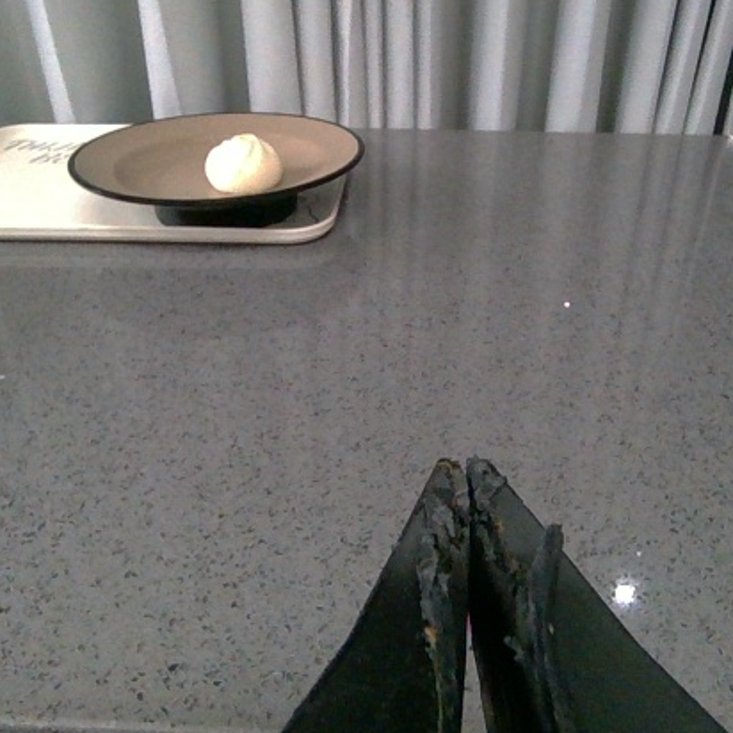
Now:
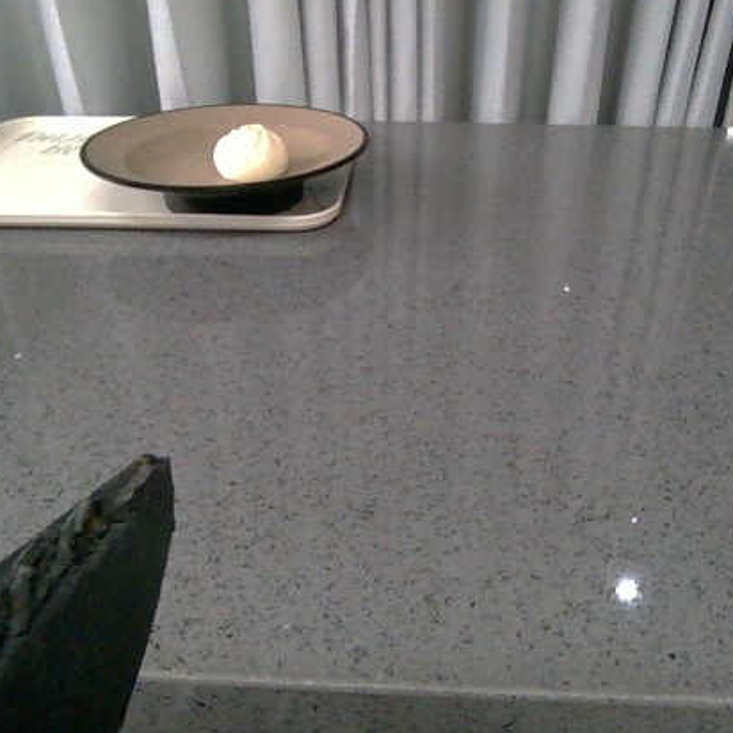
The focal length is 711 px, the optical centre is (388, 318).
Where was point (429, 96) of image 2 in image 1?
[426, 104]
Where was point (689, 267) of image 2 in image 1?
[691, 282]
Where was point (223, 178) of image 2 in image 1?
[215, 190]
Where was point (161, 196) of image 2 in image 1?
[151, 209]
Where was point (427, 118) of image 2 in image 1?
[424, 125]
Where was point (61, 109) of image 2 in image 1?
[52, 115]
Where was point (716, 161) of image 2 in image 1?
[716, 170]
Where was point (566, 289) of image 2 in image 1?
[566, 304]
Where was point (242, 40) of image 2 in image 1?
[236, 45]
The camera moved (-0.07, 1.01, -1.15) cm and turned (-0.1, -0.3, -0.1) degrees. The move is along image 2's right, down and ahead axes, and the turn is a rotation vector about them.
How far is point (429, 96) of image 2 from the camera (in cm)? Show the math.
In image 1: (426, 104)
Lens distortion: small
Without the rotation = (426, 104) rotated by (0.1, 0.3, 0.1) degrees = (430, 103)
Shift in y = 103 - 96 = 7 px, too small to triangulate
Depth by eye ~ 78.3 cm
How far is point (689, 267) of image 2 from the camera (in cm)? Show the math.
In image 1: (691, 282)
Lens distortion: small
Without the rotation = (691, 282) rotated by (0.1, 0.3, 0.1) degrees = (695, 281)
Shift in y = 281 - 267 = 14 px
Pixels from centre = 281 - 318 = -37 px
Depth = (focal length * move down - pixels from centre * move ahead) / shift = (711 * 1.01 - (-37) * (-1.15)) / 14 = (718.11 - 42.55) / 14 = 675.56 / 14 = 48.3 cm
